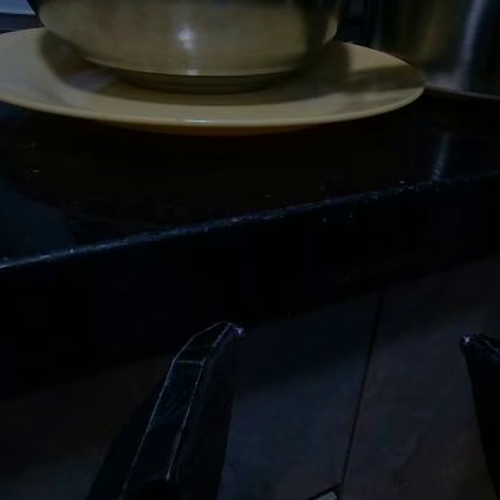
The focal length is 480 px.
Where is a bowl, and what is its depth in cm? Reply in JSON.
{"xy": [216, 46], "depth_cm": 21.2}
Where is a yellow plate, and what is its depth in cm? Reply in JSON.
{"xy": [25, 67], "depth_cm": 22.4}
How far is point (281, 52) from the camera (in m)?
0.233
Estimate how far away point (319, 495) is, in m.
0.338
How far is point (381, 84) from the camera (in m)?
0.268
